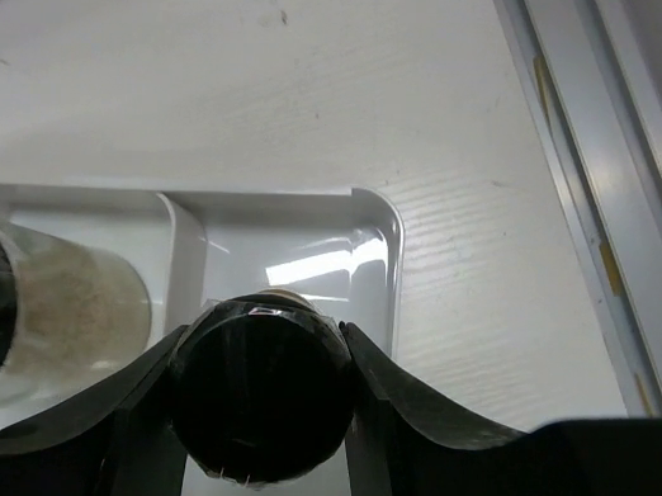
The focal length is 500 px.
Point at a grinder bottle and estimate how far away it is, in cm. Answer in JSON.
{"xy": [31, 311], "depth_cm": 14.3}
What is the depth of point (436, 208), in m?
0.21
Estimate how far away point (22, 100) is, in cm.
25.6
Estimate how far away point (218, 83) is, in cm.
23.9
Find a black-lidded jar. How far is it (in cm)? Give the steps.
Pixel: (261, 393)
Endpoints: (181, 441), (341, 337)
Span in pixels = sqrt((341 - 181)**2 + (441 - 337)**2) = 191 px
Real span ~ 4.3 cm
Distance = focal length * real span / span in pixels = 500 * 4.3 / 191 = 11.3 cm
